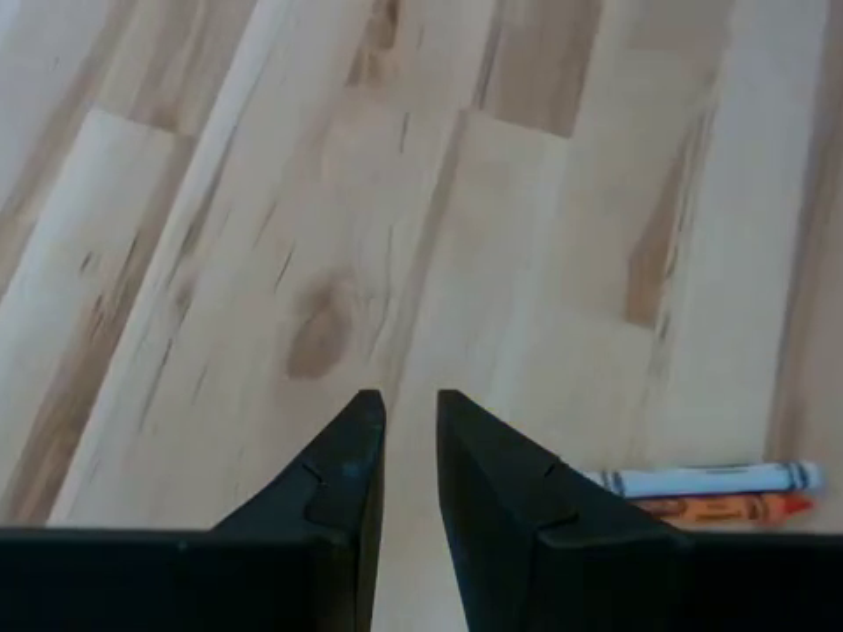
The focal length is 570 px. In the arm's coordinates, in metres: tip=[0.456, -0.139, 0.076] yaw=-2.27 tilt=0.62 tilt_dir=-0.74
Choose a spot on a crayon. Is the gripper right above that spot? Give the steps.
Crayon: at (770, 476)
Where the gripper would land: (386, 443)
Offset right in the picture ≈ 0.124 m
Offset up in the picture ≈ -0.011 m
Picture right, in the arm's axes = (cos(yaw), sin(yaw)) = (cos(-2.27), sin(-2.27)) = (-0.644, -0.765)
Picture up, in the arm's axes = (-sin(yaw), cos(yaw)) = (0.765, -0.644)
Move = offset right · picture right + offset up · picture up = 0.124 · (-0.644, -0.765) + (-0.011) · (0.765, -0.644) = (-0.088, -0.088) m
Goal = tip + move = (0.456, -0.139) + (-0.088, -0.088) = (0.368, -0.227) m
Length of the move = √((-0.088)² + (-0.088)²) = 0.124 m
Lined up (within 0.02 m)? 0.124 ≥ 0.02, so no
